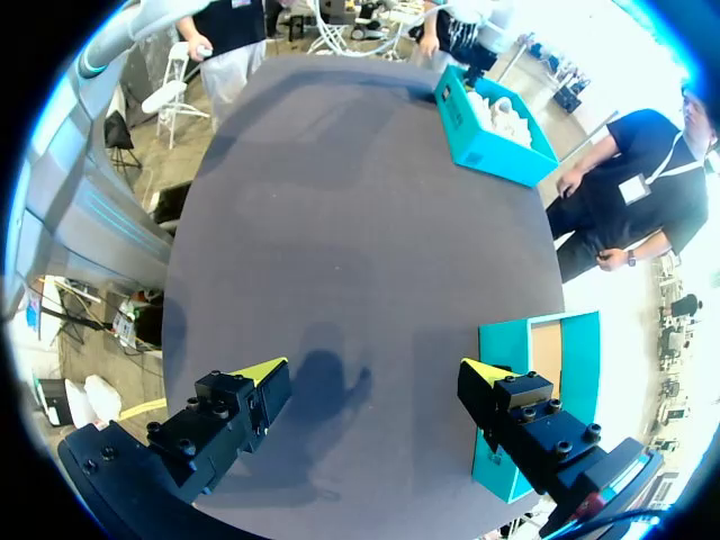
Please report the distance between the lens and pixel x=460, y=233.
49.2 centimetres

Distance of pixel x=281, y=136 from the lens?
46.9 centimetres

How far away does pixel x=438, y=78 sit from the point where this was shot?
68.0 centimetres

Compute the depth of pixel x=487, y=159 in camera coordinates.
50.7 centimetres

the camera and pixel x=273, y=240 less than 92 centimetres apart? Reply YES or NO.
YES

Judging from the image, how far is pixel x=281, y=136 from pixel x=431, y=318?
53.6 centimetres

